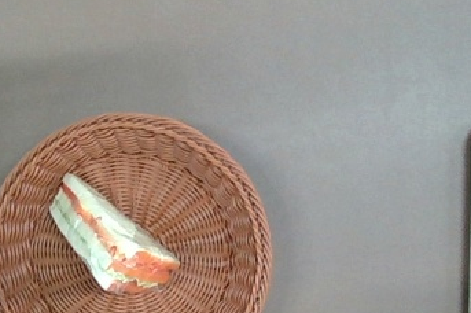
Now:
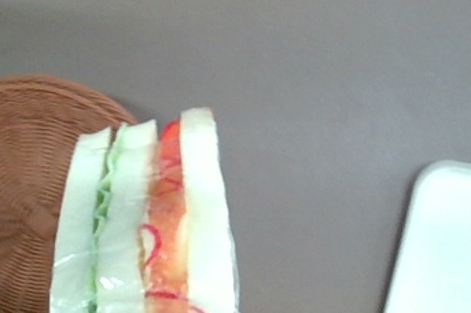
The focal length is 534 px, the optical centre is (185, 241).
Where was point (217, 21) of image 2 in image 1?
[255, 30]
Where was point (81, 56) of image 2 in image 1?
[134, 90]
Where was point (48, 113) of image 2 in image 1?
[116, 149]
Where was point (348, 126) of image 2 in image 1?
[397, 102]
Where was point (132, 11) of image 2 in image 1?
[173, 38]
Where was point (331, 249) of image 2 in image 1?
[406, 219]
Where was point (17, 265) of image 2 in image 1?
[112, 302]
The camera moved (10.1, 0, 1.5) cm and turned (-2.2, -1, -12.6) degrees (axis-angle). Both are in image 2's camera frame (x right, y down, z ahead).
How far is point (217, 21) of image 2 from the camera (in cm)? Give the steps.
Same point in image 1: (255, 30)
Lens distortion: small
With the camera's turn undone = (255, 30) rotated by (2.2, 1, 12.6) degrees = (313, 27)
Shift in x = 313 - 217 = 96 px
Pixels from centre = 313 - 185 = 128 px
Depth = (focal length * move right - pixels from centre * move ahead) / shift = (534 * 10.1 - 128 * 1.5) / 96 = (5393.4 - 192) / 96 = 5201.4 / 96 = 54.2 cm
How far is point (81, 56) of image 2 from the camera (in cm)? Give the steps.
Same point in image 1: (134, 90)
Lens distortion: small
With the camera's turn undone = (134, 90) rotated by (2.2, 1, 12.6) degrees = (180, 61)
Shift in x = 180 - 81 = 99 px
Pixels from centre = 180 - 185 = -5 px
Depth = (focal length * move right - pixels from centre * move ahead) / shift = (534 * 10.1 - (-5) * 1.5) / 99 = (5393.4 - (-7.5)) / 99 = 5400.9 / 99 = 54.6 cm
